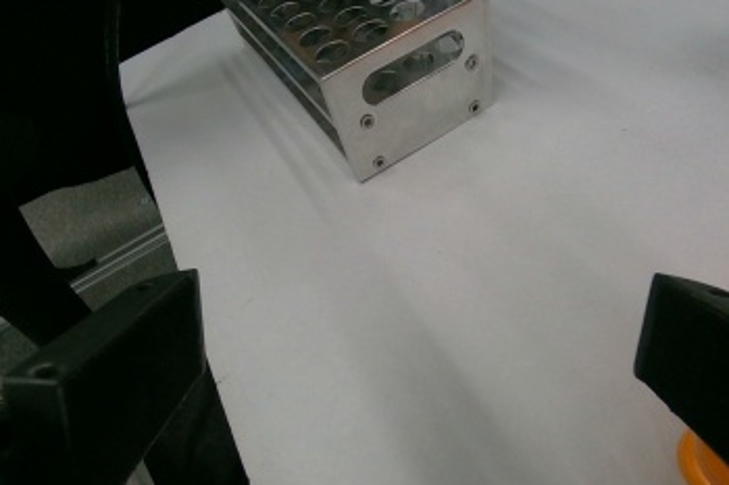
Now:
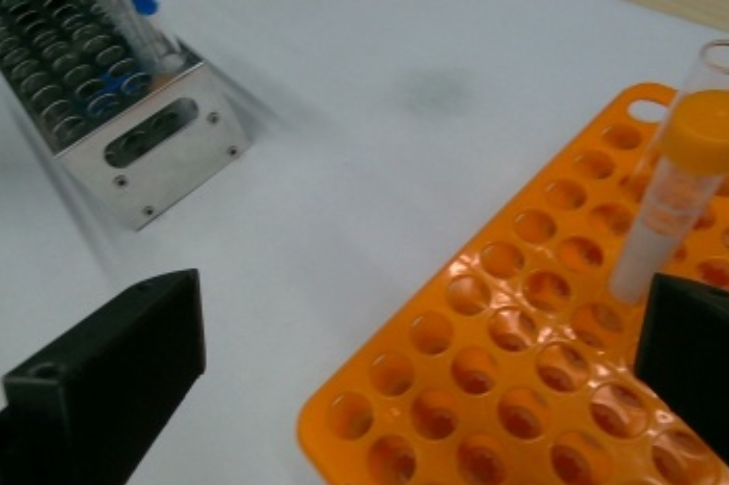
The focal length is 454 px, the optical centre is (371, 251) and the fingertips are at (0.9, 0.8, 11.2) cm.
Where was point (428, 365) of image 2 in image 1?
out of view
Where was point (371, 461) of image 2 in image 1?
out of view
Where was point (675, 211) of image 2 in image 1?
out of view
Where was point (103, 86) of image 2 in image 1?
[366, 12]
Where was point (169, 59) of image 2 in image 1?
out of view
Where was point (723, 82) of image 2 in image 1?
out of view
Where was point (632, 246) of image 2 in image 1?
out of view
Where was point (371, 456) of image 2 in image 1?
out of view
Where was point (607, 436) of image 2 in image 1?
out of view
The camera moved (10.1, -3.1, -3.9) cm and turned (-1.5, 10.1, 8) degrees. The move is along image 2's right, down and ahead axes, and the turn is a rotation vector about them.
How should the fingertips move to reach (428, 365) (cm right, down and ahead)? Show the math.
In image 1: out of view, so can't triangulate
Depth ≈ 17.5 cm
Right of the camera = (x - centre x) × depth / focal length = (428 - 371) × 17.5 / 454 = 2.2 cm
Down from the camera = (y - centre y) × depth / focal length = (365 - 251) × 17.5 / 454 = 4.4 cm
Offset = (right, down, depth) - fingertips = (2.2, 4.4, 17.5) - (0.9, 0.8, 11.2) = (1.3, 3.6, 6.3) cm
Would the fingertips close on that exact spot? no
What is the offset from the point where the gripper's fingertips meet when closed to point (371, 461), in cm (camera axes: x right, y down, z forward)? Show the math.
In image 1: out of view, so can't triangulate
Depth ≈ 16.2 cm
Right of the camera = (x - centre x) × depth / focal length = (371 - 371) × 16.2 / 454 = 0.0 cm
Down from the camera = (y - centre y) × depth / focal length = (461 - 251) × 16.2 / 454 = 7.5 cm
Offset = (right, down, depth) - fingertips = (0.0, 7.5, 16.2) - (0.9, 0.8, 11.2) = (-0.9, 6.7, 5.0) cm
Would the fingertips close on that exact spot? no
